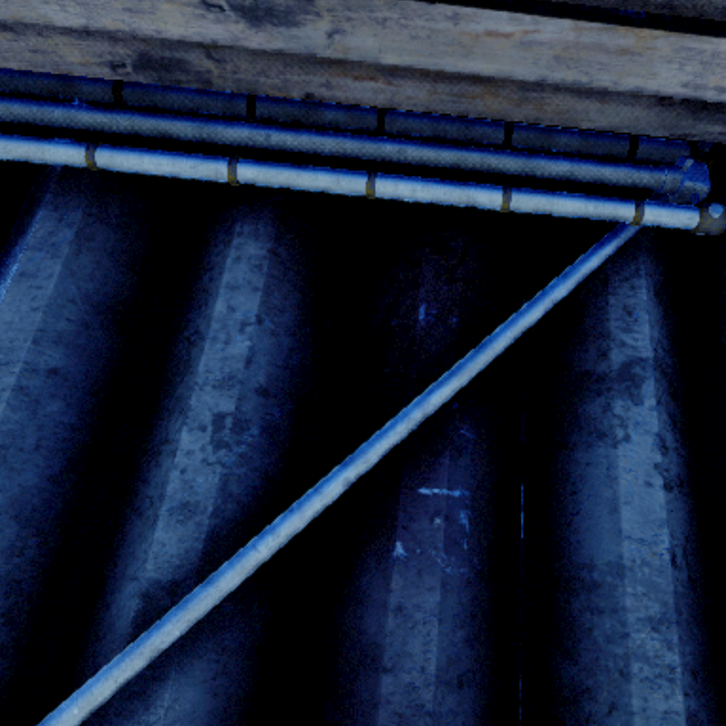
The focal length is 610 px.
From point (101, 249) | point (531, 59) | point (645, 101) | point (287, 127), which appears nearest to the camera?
point (531, 59)

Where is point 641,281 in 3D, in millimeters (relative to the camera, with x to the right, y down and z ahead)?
(756, -221, 1533)

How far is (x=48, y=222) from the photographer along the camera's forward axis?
1.68m

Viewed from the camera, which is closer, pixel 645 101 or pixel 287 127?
pixel 645 101

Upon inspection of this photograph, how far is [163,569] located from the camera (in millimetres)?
1367

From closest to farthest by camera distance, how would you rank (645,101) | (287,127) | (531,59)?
(531,59) → (645,101) → (287,127)

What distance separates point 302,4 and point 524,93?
0.55 m

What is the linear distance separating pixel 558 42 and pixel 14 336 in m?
1.42

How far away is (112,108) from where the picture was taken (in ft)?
5.37

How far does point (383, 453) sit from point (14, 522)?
813 mm

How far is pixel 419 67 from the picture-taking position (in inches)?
51.8

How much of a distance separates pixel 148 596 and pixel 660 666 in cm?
105

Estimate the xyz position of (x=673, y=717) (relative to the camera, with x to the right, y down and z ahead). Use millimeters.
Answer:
(622, 697, 1202)

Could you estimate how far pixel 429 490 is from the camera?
54.5 inches

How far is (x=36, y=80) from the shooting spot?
5.52ft

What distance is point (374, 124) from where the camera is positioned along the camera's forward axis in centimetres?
161

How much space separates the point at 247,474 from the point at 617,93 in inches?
49.2

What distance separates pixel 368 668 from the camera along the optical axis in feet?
4.27

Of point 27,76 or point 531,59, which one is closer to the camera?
point 531,59

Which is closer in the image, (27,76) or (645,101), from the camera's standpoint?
(645,101)

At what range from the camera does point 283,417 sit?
5.10 ft

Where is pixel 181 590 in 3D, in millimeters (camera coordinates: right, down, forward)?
(-351, 448, 1351)

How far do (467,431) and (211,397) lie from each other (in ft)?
1.98
